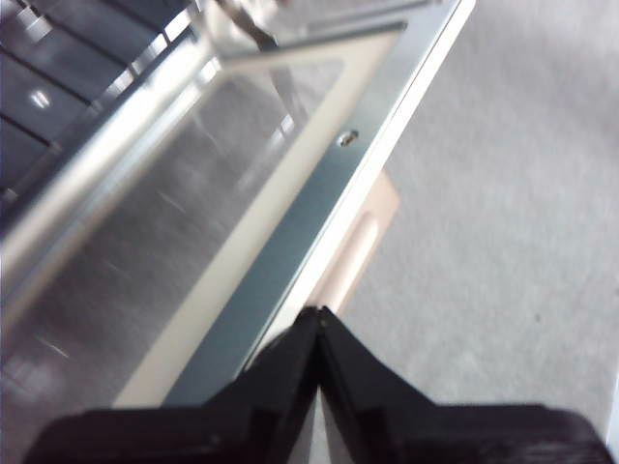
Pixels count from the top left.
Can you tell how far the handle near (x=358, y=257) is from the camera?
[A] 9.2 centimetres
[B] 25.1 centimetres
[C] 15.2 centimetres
[C]
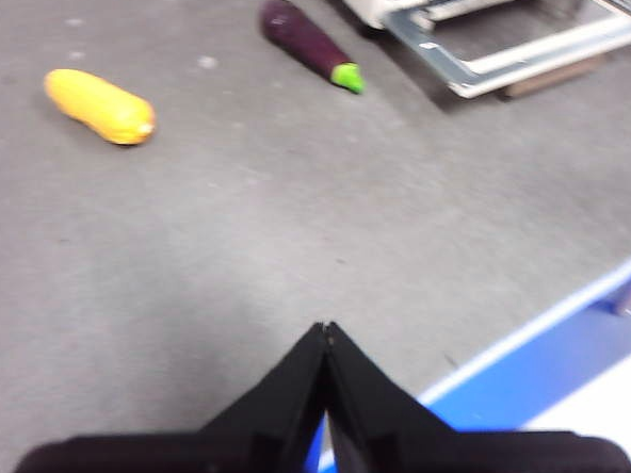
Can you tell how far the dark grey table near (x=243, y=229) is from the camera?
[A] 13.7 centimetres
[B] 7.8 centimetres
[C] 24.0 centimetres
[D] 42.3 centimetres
[D]
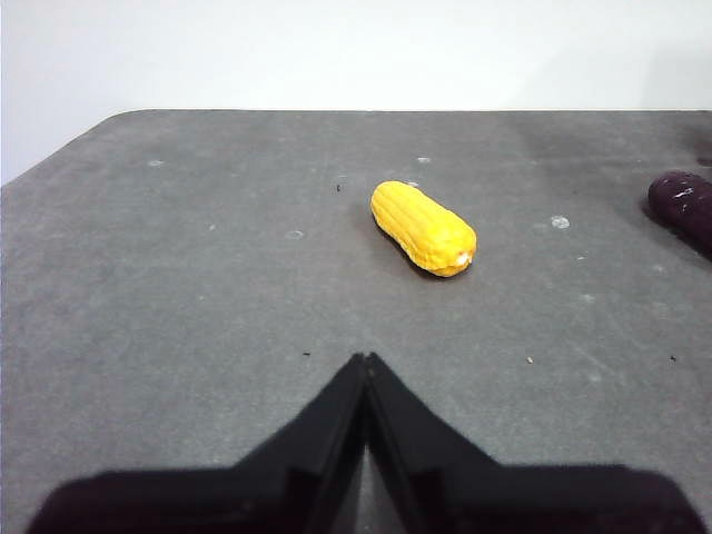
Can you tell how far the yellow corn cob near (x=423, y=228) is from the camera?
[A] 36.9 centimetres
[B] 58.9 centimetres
[A]
